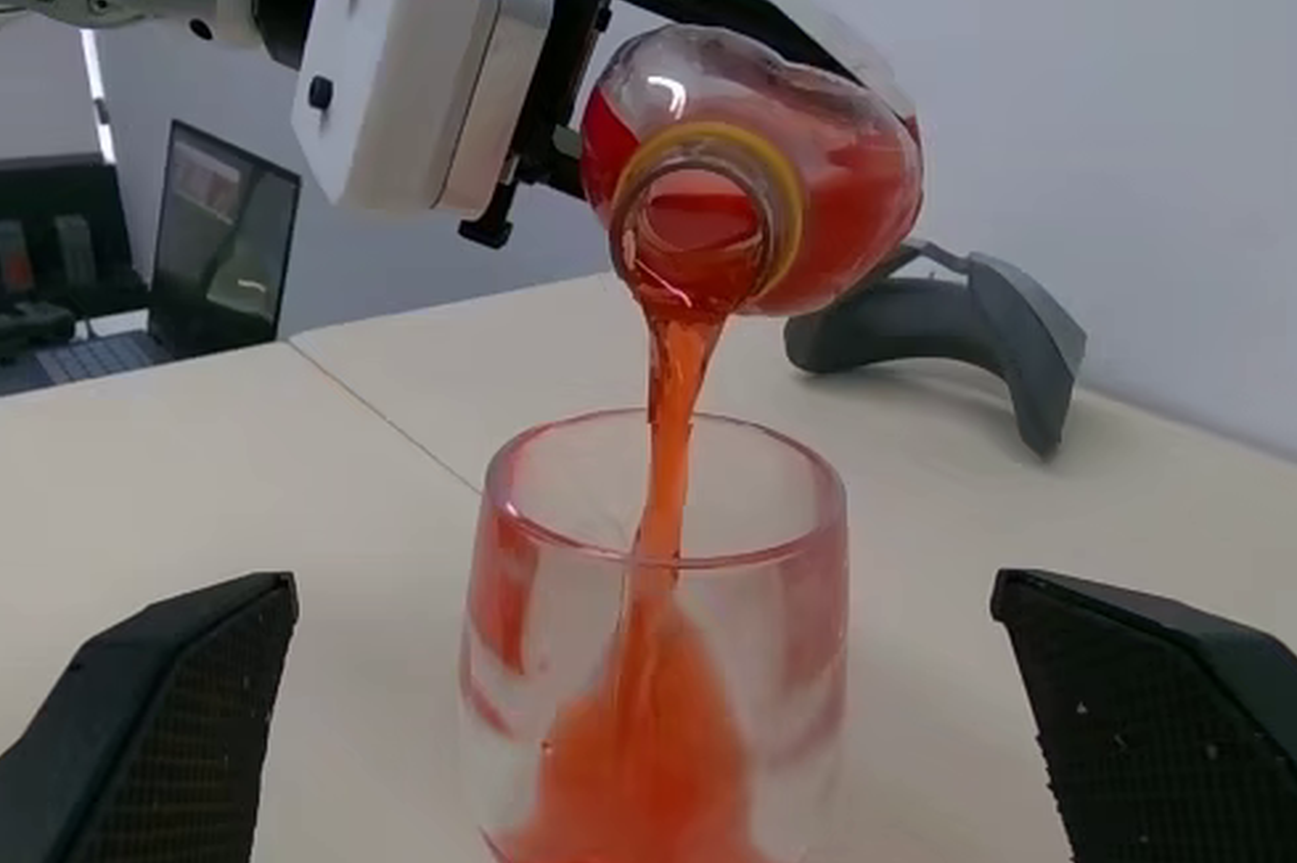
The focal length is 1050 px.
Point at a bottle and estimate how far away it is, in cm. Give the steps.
Position in the image: (753, 181)
Endpoints: (750, 41), (750, 313)
Size in pixels = 313 - 41 = 272 px
Physical size ≈ 4.4 cm
Depth = focal length × physical size / size in pixels = 1050 × 4.4 / 272 = 17.0 cm
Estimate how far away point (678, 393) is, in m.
0.175
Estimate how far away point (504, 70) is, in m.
0.180
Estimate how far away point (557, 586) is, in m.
0.155
